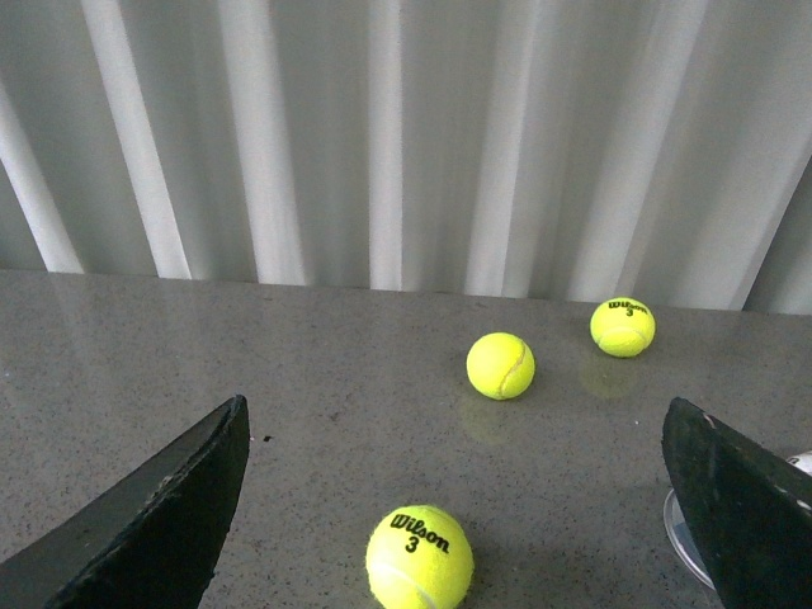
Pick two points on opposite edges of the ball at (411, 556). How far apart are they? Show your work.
Actual span ≈ 6.7 cm
Endpoints: (366, 556), (472, 556)
Apparent span = 472 − 366 = 106 px
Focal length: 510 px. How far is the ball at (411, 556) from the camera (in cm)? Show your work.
Depth = focal length × actual span ÷ apparent span = 510 × 6.7 ÷ 106 = 32.2 cm
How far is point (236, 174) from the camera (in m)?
0.637
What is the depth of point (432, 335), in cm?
60.8
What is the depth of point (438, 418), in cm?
48.3
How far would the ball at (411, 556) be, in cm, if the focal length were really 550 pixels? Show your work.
Depth = focal length × actual span ÷ apparent span = 550 × 6.7 ÷ 106 = 34.8 cm
